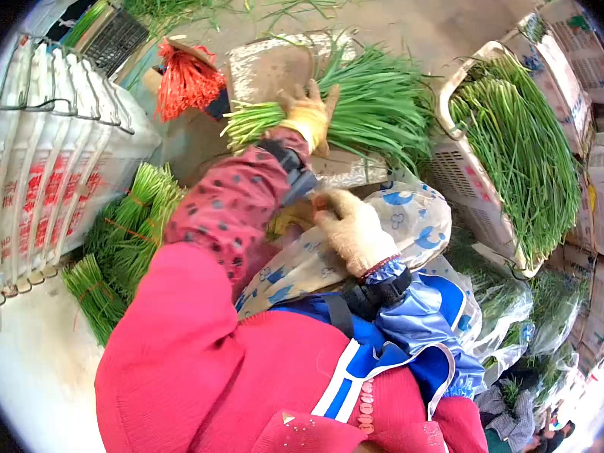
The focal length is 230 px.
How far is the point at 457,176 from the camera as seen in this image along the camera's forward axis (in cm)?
57.3

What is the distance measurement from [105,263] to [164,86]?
0.688m

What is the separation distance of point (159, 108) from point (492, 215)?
3.484ft

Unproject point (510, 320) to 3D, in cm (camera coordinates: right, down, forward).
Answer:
(60.2, 26.7, 42.1)

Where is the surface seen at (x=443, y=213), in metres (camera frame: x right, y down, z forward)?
(0.246, -0.024, 0.350)

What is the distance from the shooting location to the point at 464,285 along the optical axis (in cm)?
53.2

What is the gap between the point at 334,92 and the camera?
0.389 meters

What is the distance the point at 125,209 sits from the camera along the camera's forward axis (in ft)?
2.111

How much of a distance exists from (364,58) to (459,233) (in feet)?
2.668

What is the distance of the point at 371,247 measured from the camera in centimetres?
29.7

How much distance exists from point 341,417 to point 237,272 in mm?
177

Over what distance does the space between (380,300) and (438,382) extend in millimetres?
142

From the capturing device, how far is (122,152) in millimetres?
600

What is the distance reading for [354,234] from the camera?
296 millimetres

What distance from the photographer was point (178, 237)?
0.701 feet

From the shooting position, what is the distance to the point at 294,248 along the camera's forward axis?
43.4 cm

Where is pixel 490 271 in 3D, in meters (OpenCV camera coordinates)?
(0.714, 0.166, 0.655)
